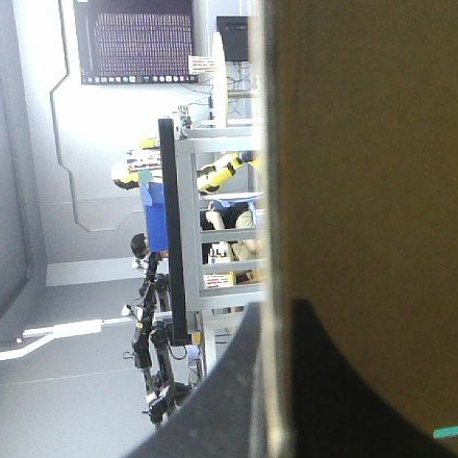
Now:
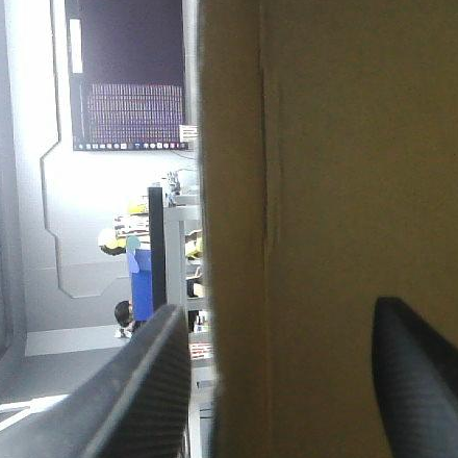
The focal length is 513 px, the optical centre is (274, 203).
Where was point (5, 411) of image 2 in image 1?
[30, 336]
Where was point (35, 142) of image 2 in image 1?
[44, 75]
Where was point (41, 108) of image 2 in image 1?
[47, 40]
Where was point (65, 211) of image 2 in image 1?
[77, 146]
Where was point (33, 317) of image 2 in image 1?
[52, 250]
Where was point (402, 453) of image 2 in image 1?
on the gripper
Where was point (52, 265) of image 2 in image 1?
[67, 200]
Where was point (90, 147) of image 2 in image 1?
[98, 80]
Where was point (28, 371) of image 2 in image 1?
[49, 300]
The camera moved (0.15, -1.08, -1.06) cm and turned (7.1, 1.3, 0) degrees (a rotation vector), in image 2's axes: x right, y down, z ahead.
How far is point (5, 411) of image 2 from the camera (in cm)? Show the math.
Match in image 1: (30, 336)
Lens distortion: small
Corrected for the turn = (30, 336) rotated by (-7.1, -1.3, 0) degrees = (5, 408)
Shift in y = 408 − 411 = -3 px, too small to triangulate
Depth by eye ≈ 233.5 cm
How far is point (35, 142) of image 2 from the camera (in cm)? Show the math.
Match in image 1: (44, 75)
Lens distortion: small
Corrected for the turn = (44, 75) rotated by (-7.1, -1.3, 0) degrees = (35, 140)
Shift in y = 140 − 142 = -2 px, too small to triangulate
Depth by eye ≈ 382.5 cm
